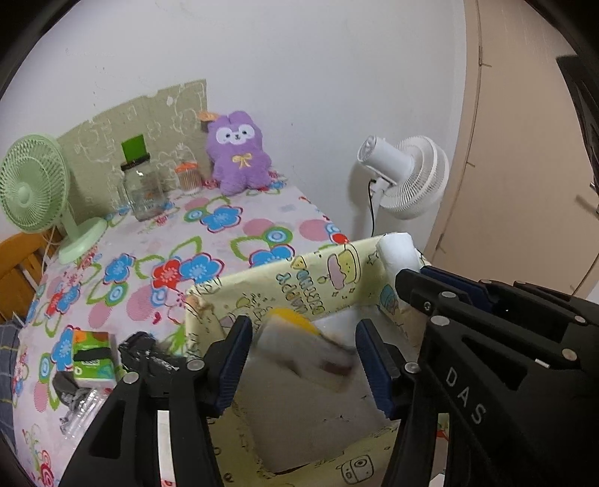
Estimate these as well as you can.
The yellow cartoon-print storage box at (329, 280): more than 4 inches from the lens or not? yes
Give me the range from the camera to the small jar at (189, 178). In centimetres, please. 47.5 centimetres.
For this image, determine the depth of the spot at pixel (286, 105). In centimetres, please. 52.8 centimetres.
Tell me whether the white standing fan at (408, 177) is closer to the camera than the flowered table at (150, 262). no
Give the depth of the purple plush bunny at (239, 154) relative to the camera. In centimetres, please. Approximately 45.3 centimetres.
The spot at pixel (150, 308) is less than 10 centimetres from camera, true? no
